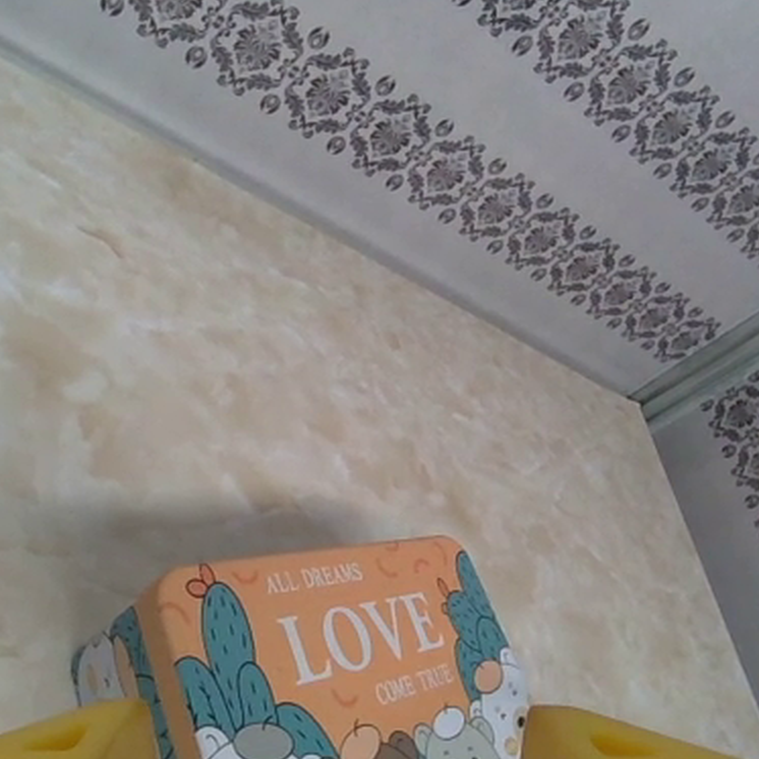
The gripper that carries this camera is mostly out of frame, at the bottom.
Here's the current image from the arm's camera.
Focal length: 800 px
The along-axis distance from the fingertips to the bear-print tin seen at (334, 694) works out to 0.150 metres.
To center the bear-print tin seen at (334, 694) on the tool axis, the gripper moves 0.001 metres left and 0.132 metres down.
